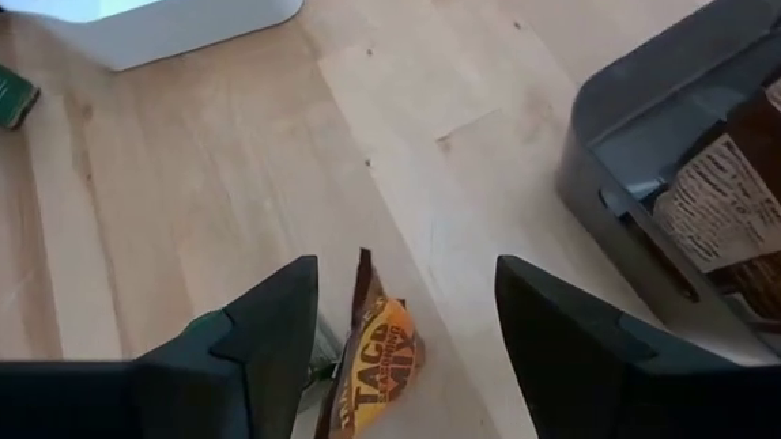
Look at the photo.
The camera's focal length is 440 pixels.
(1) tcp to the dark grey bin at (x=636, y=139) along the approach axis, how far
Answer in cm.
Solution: I'd say 14.2 centimeters.
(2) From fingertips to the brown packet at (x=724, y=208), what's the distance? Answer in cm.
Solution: I'd put it at 13.1 centimeters.
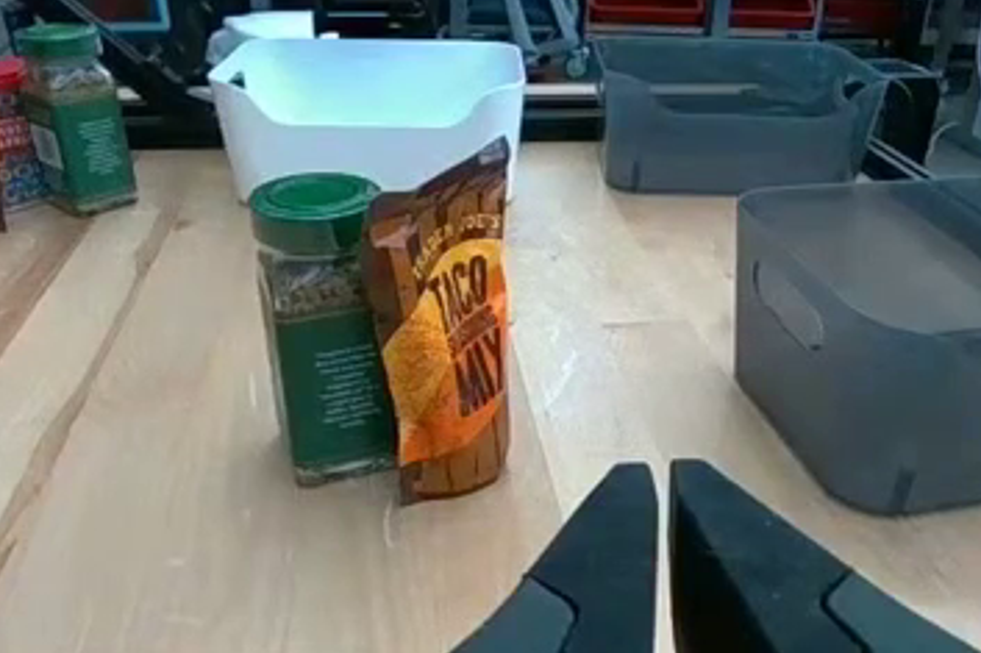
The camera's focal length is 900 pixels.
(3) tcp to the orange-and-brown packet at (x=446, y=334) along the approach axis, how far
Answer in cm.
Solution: I'd say 19.2 centimeters.
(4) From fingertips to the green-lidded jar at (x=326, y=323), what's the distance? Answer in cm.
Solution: I'd put it at 22.3 centimeters.
